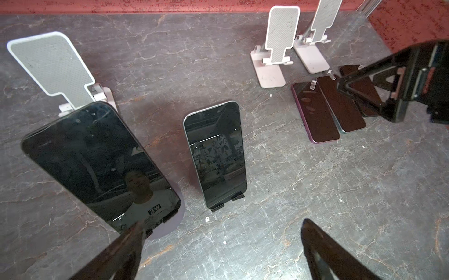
Q1. Which direction, right or left, would a robot push the smaller phone at pixel 216,155 to get it to the large phone at pixel 97,164?
A1. left

Q2. Would moving the gripper ahead by 20 centimetres leave its fingertips short of the smaller phone at pixel 216,155? Return a boolean.
A2. false

Q3. i'm wondering: would 4.4 centimetres forward take the fingertips past the large phone at pixel 97,164? Return a boolean.
A3. false

